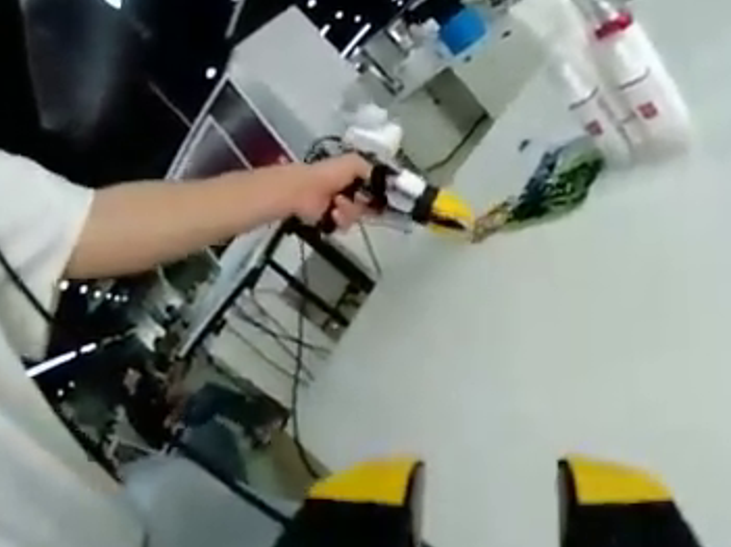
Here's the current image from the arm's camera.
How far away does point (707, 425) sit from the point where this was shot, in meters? 0.153 meters
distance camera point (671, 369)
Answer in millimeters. 192 millimeters
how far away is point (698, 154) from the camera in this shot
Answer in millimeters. 277 millimeters
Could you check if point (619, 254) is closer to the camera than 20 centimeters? no
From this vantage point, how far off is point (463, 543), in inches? 9.0 inches
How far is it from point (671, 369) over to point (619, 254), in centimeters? 12.1 centimeters
